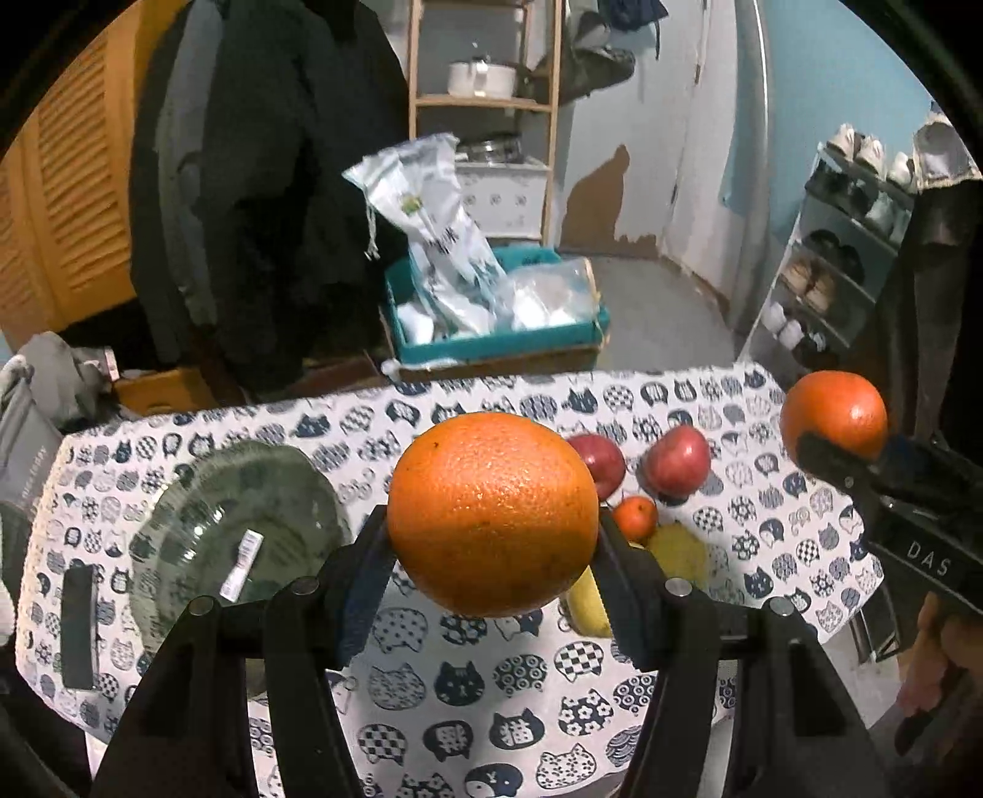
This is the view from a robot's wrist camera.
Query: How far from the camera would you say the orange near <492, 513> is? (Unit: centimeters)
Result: ~8.9 cm
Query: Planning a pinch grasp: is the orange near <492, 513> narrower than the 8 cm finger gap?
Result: yes
